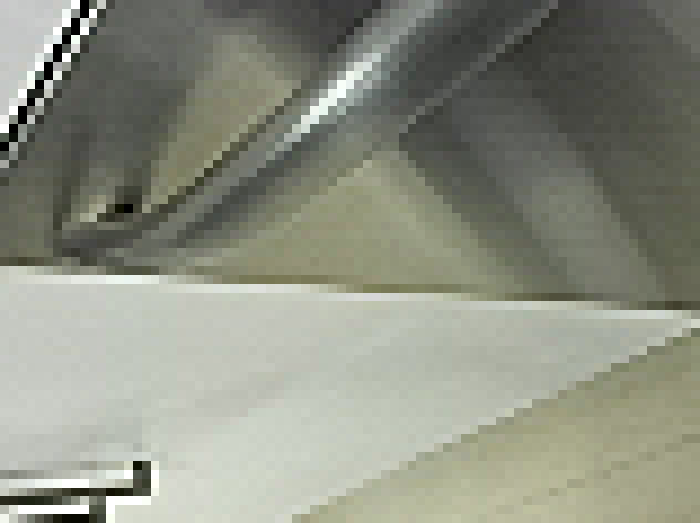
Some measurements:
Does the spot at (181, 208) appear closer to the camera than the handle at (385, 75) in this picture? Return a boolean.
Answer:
false
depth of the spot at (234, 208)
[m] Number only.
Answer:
0.26
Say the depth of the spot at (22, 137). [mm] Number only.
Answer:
289
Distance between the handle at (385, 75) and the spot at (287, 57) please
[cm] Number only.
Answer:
8
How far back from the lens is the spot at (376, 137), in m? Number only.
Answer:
0.23
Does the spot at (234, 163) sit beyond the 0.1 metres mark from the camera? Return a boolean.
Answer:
true
